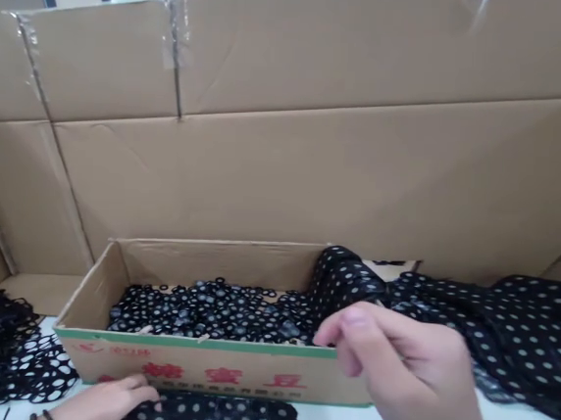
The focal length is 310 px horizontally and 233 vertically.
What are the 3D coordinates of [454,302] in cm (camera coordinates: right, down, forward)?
(28.7, 21.7, 62.0)

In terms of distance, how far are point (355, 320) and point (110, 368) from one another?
1.148 ft

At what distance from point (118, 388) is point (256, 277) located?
383 mm

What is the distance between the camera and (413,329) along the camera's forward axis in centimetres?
17.9

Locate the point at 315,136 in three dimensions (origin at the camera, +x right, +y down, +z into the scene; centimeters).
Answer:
(4.5, -14.8, 57.6)

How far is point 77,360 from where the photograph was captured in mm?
310

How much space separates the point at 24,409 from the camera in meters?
0.283

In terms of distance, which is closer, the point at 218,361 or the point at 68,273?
the point at 218,361

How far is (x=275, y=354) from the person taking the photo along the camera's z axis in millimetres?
326

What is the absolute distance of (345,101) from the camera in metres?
0.568

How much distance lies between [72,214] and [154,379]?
444 millimetres

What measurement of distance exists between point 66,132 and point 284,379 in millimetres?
598

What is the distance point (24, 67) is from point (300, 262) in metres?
0.619

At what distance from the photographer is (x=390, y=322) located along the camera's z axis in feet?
0.594

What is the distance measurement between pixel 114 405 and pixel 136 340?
87 millimetres

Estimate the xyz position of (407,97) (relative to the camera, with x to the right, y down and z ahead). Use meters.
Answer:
(0.168, -0.209, 0.589)

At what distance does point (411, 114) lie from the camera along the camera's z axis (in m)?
0.605

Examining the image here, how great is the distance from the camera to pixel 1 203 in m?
0.526

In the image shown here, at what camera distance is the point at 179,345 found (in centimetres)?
30.4
